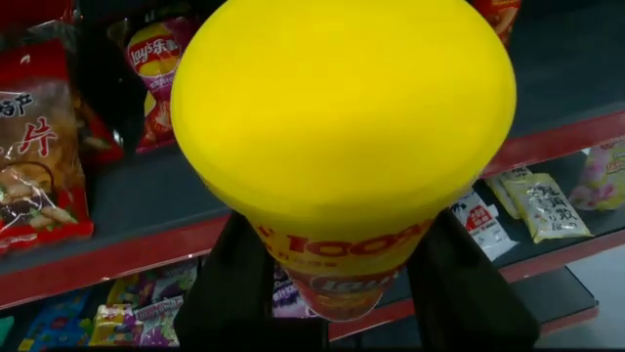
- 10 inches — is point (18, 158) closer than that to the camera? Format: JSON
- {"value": false}
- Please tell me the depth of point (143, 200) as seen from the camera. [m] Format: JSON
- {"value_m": 0.408}
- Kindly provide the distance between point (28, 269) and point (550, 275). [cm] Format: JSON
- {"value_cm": 144.4}
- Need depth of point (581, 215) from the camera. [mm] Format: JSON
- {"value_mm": 793}
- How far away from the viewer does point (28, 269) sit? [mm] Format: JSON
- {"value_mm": 361}
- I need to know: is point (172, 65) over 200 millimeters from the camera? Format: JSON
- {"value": true}
